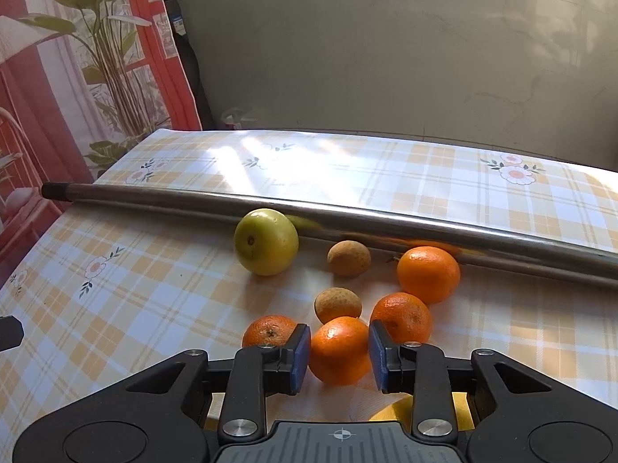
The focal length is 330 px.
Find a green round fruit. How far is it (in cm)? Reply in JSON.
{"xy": [266, 241], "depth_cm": 23.7}
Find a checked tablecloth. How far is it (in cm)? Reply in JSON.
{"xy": [132, 298], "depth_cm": 26.3}
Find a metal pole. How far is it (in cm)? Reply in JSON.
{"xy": [398, 227], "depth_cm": 24.6}
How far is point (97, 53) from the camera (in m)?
0.590
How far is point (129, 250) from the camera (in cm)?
30.9
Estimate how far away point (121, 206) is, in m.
0.355
